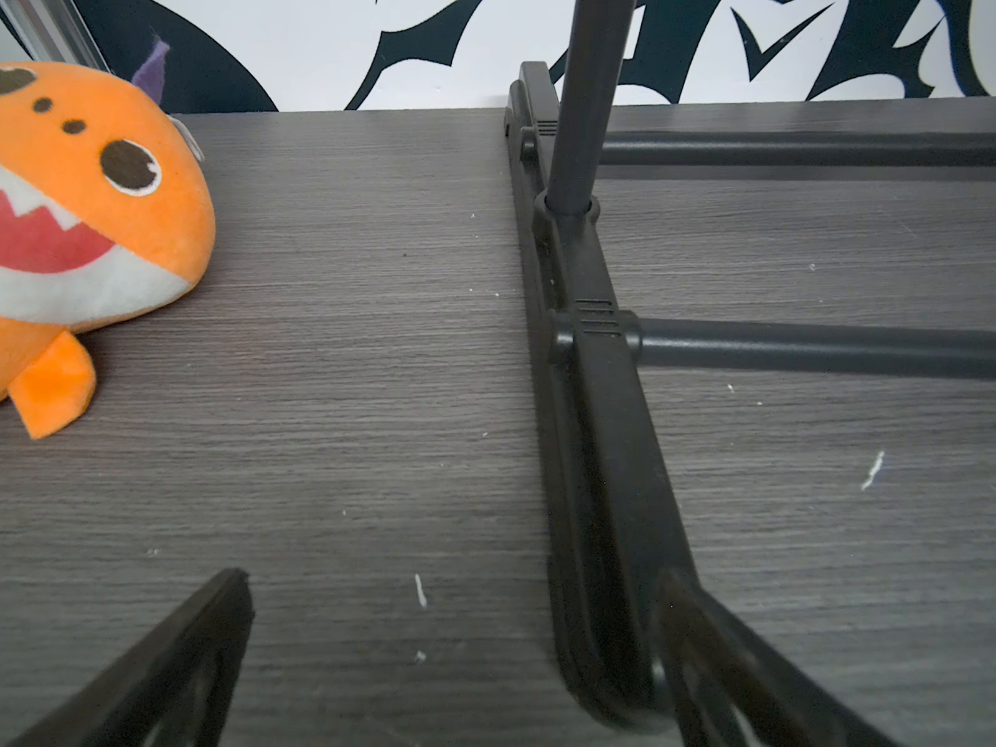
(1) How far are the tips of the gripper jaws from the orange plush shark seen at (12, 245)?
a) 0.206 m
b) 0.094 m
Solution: a)
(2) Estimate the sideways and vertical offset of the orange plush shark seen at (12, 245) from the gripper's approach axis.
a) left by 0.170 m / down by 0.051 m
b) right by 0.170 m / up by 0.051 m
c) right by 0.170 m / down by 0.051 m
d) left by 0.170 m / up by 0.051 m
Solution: d)
